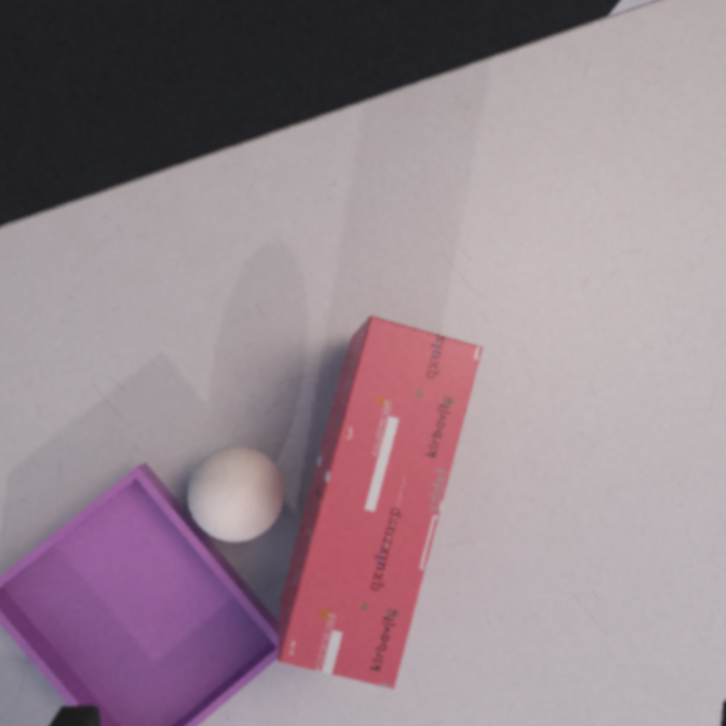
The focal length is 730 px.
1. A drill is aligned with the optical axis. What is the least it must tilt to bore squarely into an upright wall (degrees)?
around 83°
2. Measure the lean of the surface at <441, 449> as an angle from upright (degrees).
around 90°
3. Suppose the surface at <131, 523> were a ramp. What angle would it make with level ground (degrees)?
around 0°
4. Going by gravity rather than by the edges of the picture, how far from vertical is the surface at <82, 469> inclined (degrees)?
around 90°
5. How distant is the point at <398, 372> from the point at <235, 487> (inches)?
around 4 in
